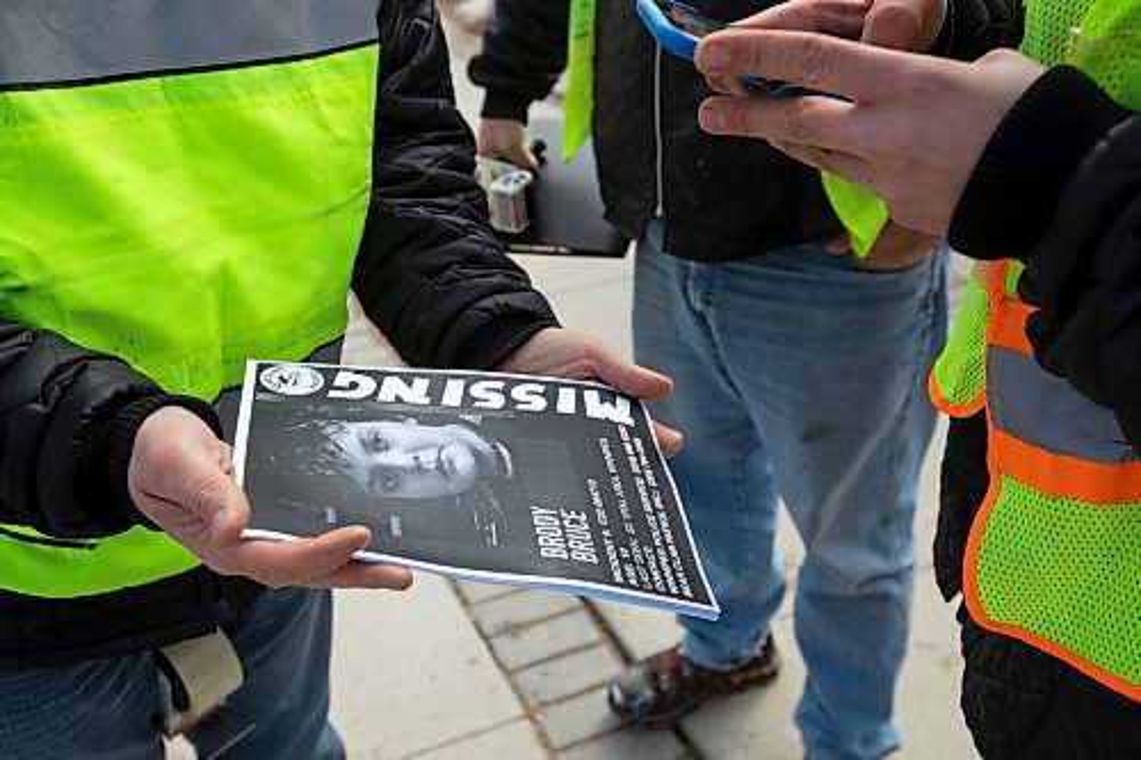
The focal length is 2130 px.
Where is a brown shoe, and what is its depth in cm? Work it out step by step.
Pixel: (681, 685)
Edge pixels: (608, 699), (779, 663)
Span in pixels = √((779 − 608)² + (699 − 663)²) = 175 px
Actual span ≈ 26.6 cm
Depth = focal length × actual span ÷ span in pixels = 2130 × 26.6 ÷ 175 = 323.8 cm
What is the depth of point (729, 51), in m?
1.92
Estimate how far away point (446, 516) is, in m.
2.00
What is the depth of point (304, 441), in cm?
206.2
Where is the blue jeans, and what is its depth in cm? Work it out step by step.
Pixel: (804, 446)
Edge pixels: (767, 254), (845, 756)
Span in pixels = √((845 − 767)² + (756 − 254)²) = 508 px
Actual span ≈ 68.7 cm
Depth = focal length × actual span ÷ span in pixels = 2130 × 68.7 ÷ 508 = 288.1 cm
